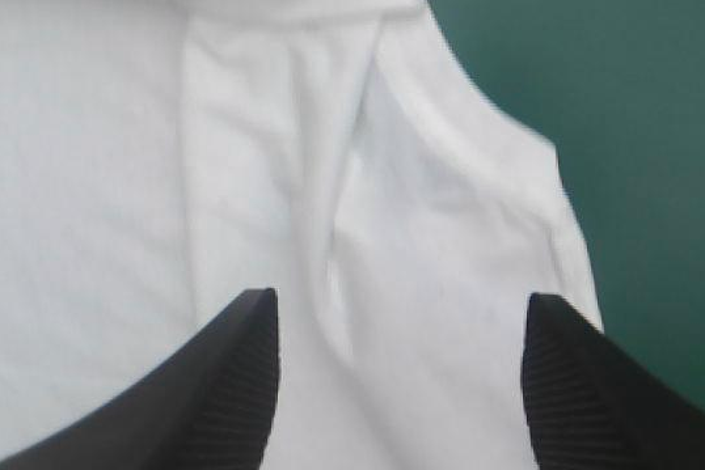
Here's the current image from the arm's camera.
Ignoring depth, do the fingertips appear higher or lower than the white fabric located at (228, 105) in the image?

lower

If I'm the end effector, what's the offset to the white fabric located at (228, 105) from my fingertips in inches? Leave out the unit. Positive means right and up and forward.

[-2.5, 0.4, 5.1]

